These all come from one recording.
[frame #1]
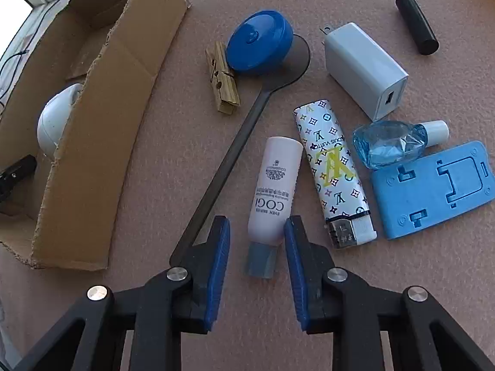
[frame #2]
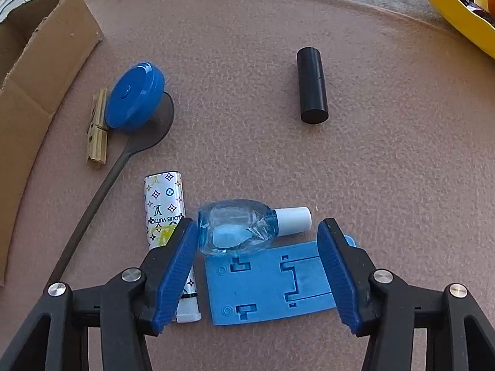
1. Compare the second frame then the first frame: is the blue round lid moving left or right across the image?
Right
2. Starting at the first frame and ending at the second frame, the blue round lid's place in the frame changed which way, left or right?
Left
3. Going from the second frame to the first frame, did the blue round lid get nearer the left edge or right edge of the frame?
Right edge
